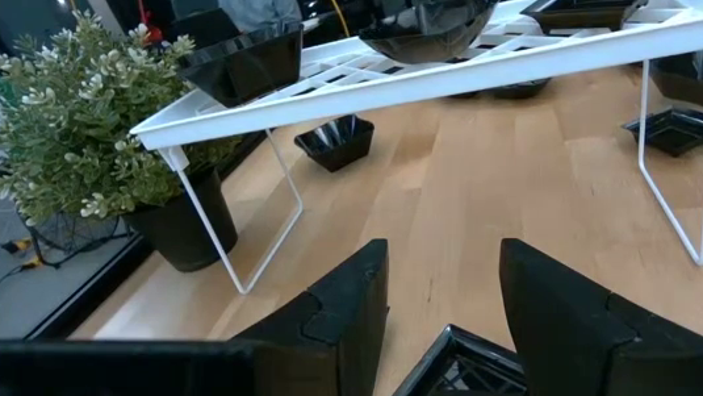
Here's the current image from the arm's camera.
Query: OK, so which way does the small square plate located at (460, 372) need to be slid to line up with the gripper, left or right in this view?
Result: left
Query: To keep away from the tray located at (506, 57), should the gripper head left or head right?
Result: left
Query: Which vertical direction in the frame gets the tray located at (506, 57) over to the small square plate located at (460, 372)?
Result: down
